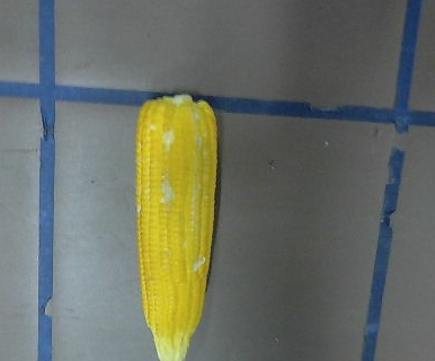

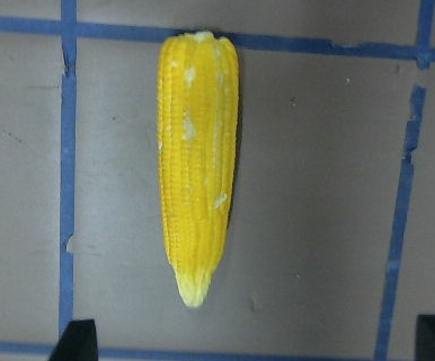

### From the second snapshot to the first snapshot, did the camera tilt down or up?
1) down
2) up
2) up

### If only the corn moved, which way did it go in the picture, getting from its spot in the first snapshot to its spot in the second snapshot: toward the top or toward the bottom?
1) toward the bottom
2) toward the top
2) toward the top

